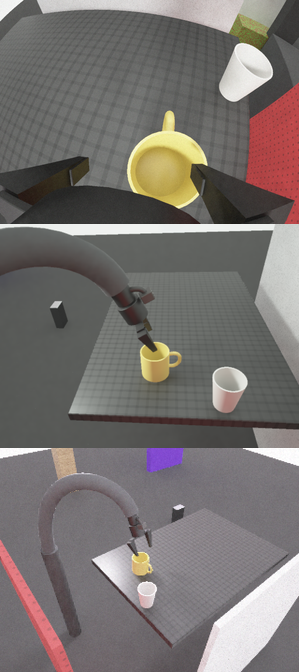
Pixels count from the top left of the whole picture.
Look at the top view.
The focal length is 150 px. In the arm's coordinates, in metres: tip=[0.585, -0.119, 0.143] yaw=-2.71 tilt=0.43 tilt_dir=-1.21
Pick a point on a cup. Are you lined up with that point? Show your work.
Cup: at (240, 76)
Spot straight below the gripper: (141, 171)
Offset right in the image: about 0.144 m
Offset up in the image: about 0.132 m
Image right, in the arm's axes = (cos(yaw), sin(yaw)) = (cos(-2.71), sin(-2.71)) = (-0.908, -0.418)
Image up, in the arm's axes = (-sin(yaw), cos(yaw)) = (0.418, -0.908)
Move = offset right * image right + offset up * image up = 0.144 * (-0.908, -0.418) + 0.132 * (0.418, -0.908) = (-0.076, -0.180) m
New position = tip + move = (0.585, -0.119) + (-0.076, -0.180) = (0.509, -0.299) m
Distance to move = sqrt((-0.076)^2 + (-0.180)^2) = 0.195 m
Lined up (within 0.02 m)? 0.195 >= 0.02, so no
